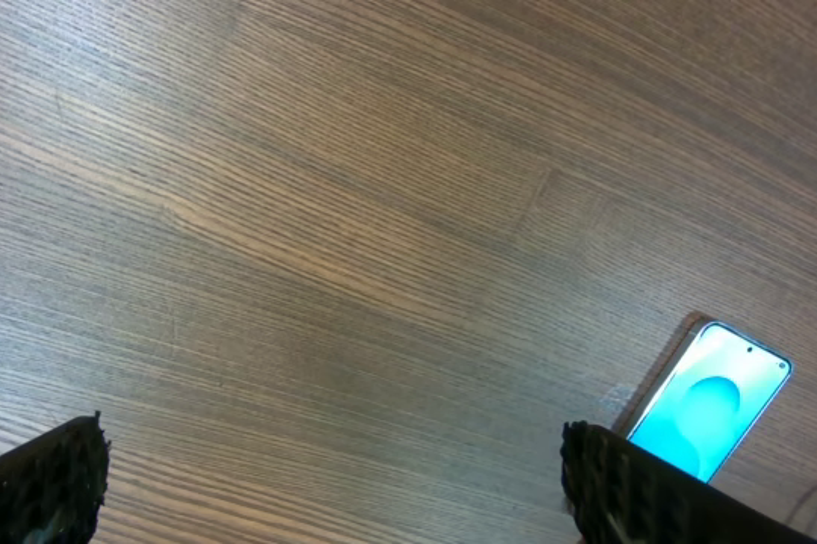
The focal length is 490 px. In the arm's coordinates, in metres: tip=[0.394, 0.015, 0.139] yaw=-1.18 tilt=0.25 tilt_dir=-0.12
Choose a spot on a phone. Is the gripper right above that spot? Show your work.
Phone: at (725, 375)
Where the gripper would land: (304, 269)
Offset right in the picture ≈ 0.242 m
Offset up in the picture ≈ -0.067 m
Picture right, in the arm's axes = (cos(yaw), sin(yaw)) = (cos(-1.18), sin(-1.18)) = (0.381, -0.925)
Picture up, in the arm's axes = (-sin(yaw), cos(yaw)) = (0.925, 0.381)
Move = offset right × picture right + offset up × picture up = 0.242 × (0.381, -0.925) + (-0.067) × (0.925, 0.381) = (0.030, -0.249) m
New position = tip + move = (0.394, 0.015) + (0.030, -0.249) = (0.424, -0.234) m
Length of the move = √(0.030² + (-0.249)²) = 0.251 m
Lined up (within 0.02 m)? 0.251 ≥ 0.02, so no
